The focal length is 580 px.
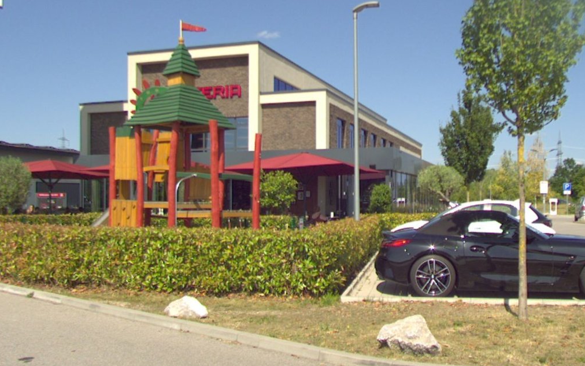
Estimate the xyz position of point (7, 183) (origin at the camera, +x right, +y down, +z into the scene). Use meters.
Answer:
(-8.40, 0.02, 17.69)

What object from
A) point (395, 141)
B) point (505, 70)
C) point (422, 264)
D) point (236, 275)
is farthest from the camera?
point (395, 141)

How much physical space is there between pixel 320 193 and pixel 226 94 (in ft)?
24.1

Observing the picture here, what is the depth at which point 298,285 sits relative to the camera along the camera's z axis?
8802mm

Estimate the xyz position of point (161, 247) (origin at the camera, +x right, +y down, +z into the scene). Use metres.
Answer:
(-2.07, 1.00, 9.34)

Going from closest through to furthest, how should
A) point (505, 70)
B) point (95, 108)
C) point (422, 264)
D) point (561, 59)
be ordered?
point (561, 59), point (505, 70), point (422, 264), point (95, 108)

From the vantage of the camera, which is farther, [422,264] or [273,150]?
[273,150]

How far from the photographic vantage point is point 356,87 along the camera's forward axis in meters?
13.4

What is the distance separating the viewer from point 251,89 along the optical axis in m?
29.8

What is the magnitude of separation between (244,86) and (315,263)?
2266 centimetres

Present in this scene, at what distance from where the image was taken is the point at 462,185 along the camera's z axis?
19335 millimetres

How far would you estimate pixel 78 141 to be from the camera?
3397 cm

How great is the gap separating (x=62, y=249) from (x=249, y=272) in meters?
3.24

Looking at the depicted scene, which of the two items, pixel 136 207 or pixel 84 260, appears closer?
pixel 84 260

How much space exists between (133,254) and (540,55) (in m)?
6.58

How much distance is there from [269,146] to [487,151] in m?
11.5

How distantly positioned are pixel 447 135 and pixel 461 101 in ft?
5.17

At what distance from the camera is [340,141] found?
31599 mm

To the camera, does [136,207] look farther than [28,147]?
No

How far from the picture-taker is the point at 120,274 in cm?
949

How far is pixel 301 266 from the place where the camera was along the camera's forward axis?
8699 millimetres

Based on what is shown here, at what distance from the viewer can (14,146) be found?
44.8m

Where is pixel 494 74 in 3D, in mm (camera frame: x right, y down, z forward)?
(2402, -1252, 6727)
